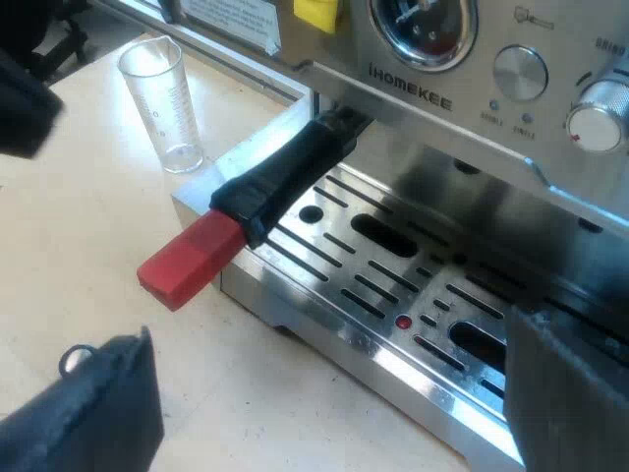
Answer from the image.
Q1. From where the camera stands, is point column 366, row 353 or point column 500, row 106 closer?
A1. point column 500, row 106

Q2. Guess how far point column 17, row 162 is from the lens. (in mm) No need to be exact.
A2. about 599 millimeters

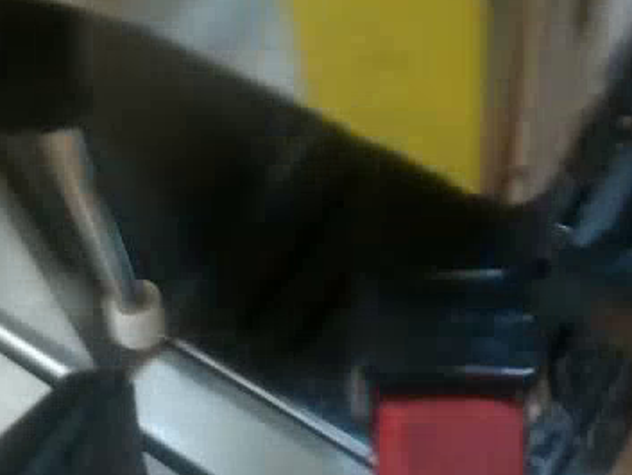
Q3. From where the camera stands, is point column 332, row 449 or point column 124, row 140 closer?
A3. point column 124, row 140

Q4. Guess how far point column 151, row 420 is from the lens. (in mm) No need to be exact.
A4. about 303 millimeters

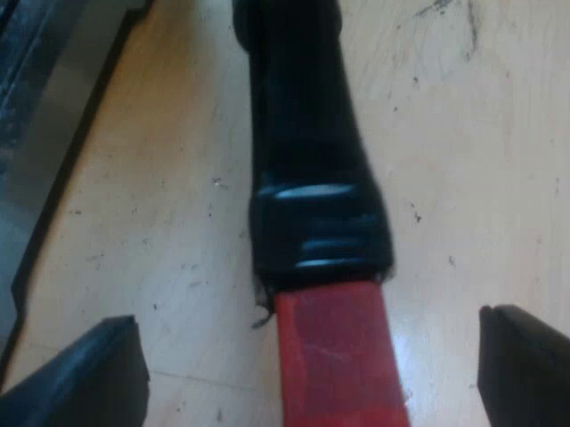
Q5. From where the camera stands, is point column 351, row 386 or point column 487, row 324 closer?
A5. point column 351, row 386

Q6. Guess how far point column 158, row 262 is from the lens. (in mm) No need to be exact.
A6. about 258 millimeters

